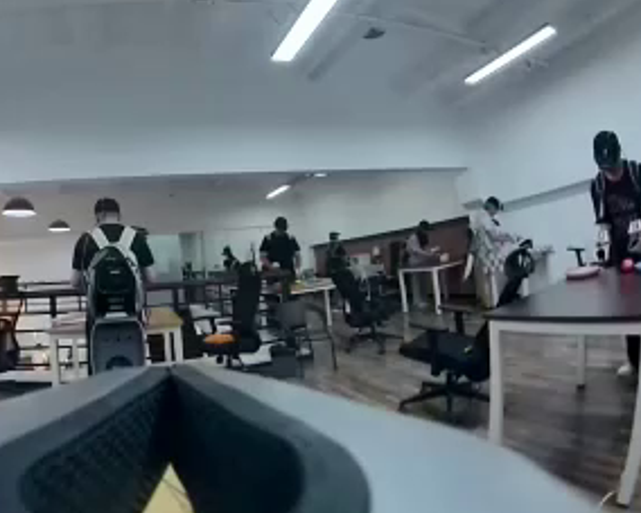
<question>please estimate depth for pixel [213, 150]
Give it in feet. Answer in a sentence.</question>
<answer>I'd say 11.3 ft.</answer>
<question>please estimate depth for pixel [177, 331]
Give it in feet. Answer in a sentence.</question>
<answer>I'd say 7.3 ft.</answer>
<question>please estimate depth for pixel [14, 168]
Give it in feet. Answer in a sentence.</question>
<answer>I'd say 7.7 ft.</answer>
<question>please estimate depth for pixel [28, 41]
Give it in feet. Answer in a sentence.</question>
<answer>I'd say 7.0 ft.</answer>
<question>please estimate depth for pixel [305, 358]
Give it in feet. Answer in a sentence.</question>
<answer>I'd say 12.4 ft.</answer>
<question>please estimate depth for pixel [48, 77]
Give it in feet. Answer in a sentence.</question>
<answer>I'd say 8.2 ft.</answer>
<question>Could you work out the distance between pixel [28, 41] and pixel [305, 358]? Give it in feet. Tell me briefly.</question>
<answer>roughly 14.9 ft</answer>
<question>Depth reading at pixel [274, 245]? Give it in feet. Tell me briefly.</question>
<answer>15.7 ft.</answer>
